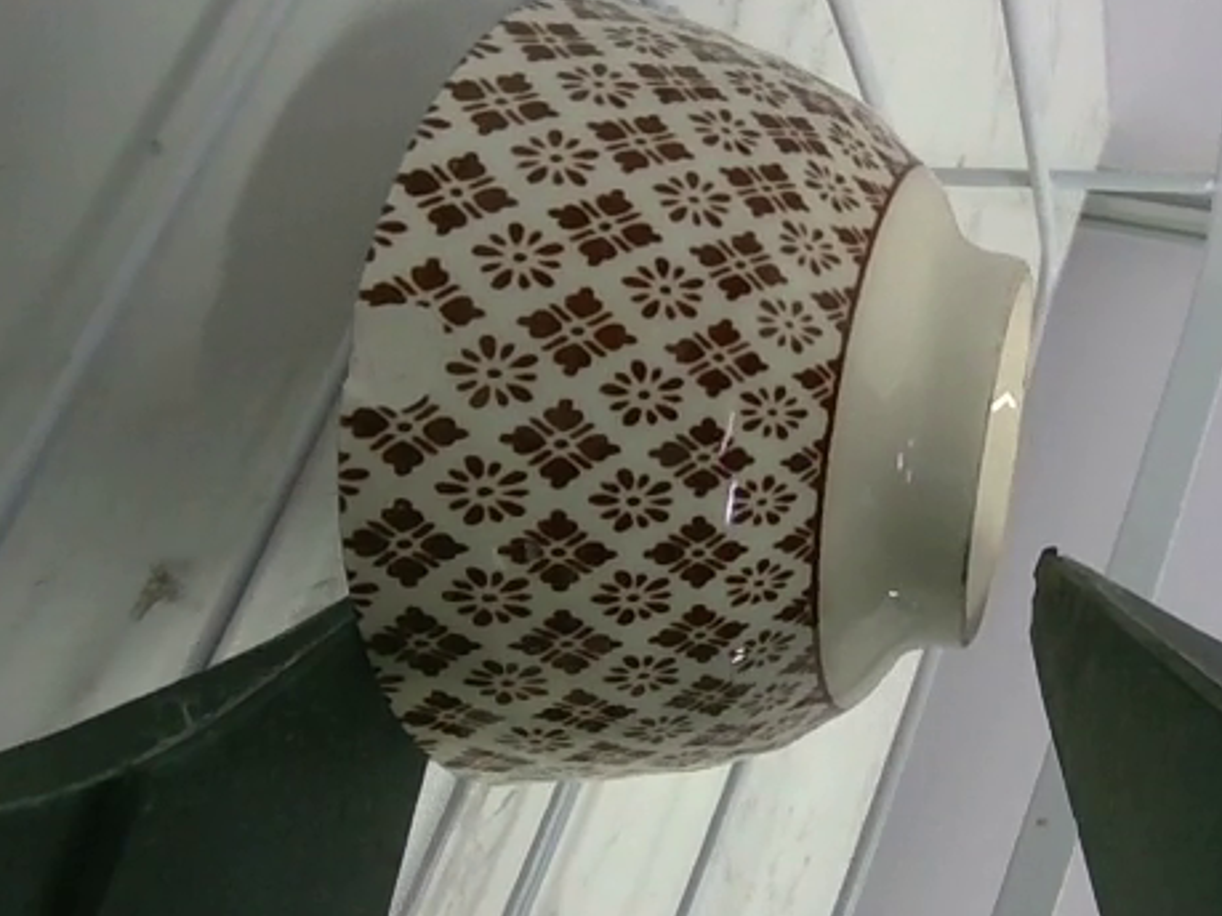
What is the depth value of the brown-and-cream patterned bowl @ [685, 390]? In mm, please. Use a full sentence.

The camera sees the brown-and-cream patterned bowl @ [685, 390] at a depth of 103 mm.

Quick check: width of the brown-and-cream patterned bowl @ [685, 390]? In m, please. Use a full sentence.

From the image, the width of the brown-and-cream patterned bowl @ [685, 390] is estimated at 0.074 m.

